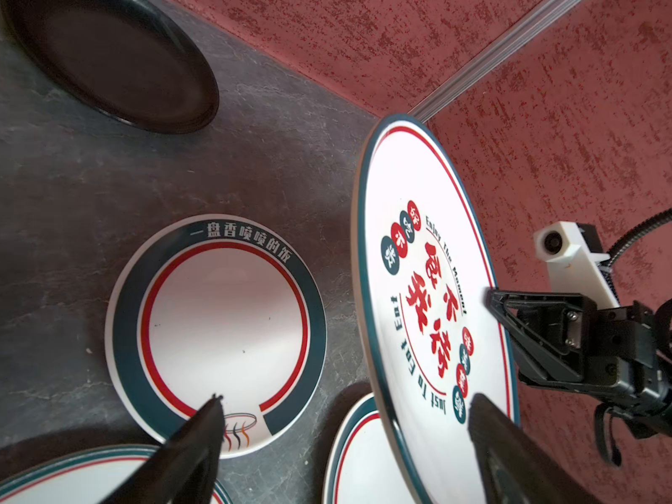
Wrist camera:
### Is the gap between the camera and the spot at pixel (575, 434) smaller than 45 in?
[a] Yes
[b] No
a

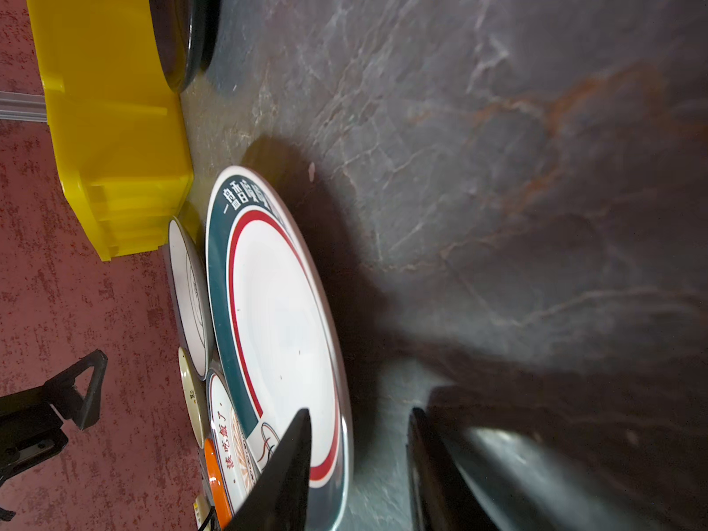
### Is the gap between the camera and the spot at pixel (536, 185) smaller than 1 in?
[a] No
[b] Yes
a

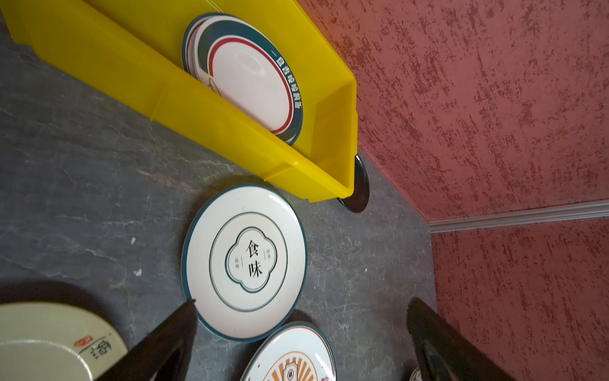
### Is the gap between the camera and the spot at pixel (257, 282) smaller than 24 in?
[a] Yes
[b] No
a

